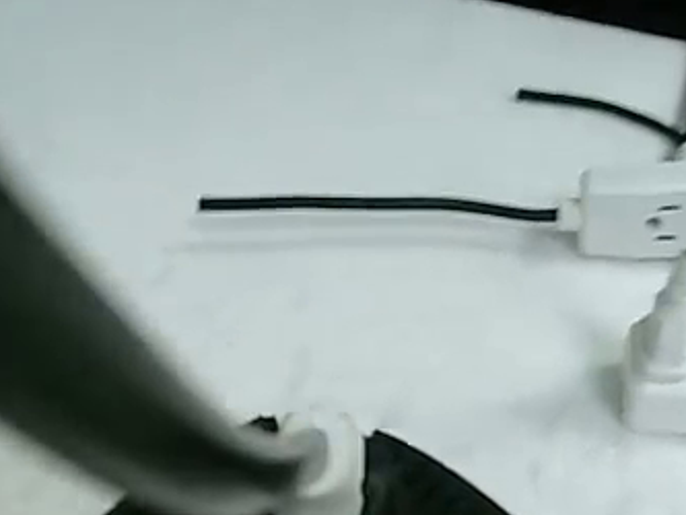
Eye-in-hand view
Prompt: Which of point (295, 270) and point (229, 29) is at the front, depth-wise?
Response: point (295, 270)

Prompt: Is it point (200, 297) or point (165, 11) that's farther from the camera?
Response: point (165, 11)

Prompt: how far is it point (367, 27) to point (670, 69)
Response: 6.0in

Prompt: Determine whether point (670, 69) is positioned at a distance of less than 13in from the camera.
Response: no

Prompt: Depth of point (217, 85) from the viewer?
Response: 18.3in

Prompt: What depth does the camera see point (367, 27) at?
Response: 19.5in

